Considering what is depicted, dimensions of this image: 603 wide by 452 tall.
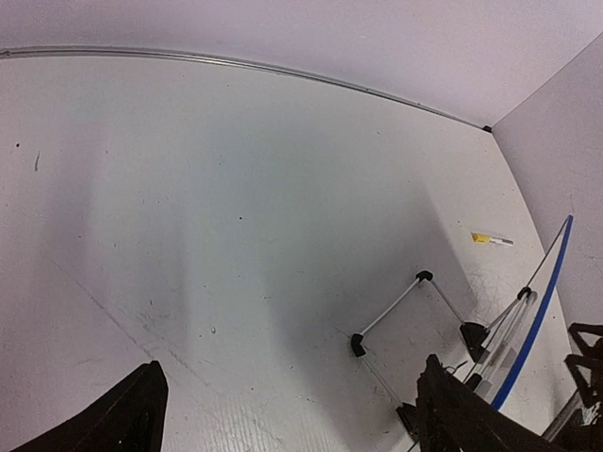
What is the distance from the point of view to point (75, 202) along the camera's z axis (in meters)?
0.270

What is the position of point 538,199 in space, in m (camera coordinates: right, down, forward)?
(0.630, -0.054, 0.658)

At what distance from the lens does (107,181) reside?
294mm

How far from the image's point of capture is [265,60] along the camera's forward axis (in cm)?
49.3

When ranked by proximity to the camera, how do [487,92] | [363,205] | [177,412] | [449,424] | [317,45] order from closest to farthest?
[449,424]
[177,412]
[363,205]
[317,45]
[487,92]

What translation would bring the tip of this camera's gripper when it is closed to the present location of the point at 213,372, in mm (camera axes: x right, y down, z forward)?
(-72, 84, 165)

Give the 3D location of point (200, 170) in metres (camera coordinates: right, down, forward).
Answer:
(-0.104, -0.055, 0.344)

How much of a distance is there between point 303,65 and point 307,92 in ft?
0.267

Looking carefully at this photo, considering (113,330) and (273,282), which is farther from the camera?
(273,282)

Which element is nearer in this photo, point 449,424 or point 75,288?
point 449,424

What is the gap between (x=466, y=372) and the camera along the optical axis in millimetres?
367

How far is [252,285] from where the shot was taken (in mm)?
310

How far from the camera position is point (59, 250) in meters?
0.245

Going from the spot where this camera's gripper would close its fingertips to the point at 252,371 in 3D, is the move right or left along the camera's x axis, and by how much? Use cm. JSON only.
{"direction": "left", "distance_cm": 3.9}

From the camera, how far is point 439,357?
36.1cm

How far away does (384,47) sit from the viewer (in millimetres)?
500

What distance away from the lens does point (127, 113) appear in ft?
1.105

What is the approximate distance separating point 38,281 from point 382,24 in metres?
0.584

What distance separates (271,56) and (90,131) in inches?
12.52

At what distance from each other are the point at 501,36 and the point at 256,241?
0.619m

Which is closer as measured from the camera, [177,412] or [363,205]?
[177,412]

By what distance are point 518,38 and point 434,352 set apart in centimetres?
62.9

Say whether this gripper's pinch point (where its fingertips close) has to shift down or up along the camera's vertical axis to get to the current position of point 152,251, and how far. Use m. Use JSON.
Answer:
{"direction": "up", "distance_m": 0.022}

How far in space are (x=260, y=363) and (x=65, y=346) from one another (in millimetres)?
180

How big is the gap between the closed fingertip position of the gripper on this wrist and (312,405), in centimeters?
22.5

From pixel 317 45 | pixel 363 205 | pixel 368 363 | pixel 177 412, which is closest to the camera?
pixel 177 412

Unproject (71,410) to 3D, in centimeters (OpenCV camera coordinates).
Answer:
(-18.7, 15.9, 19.1)
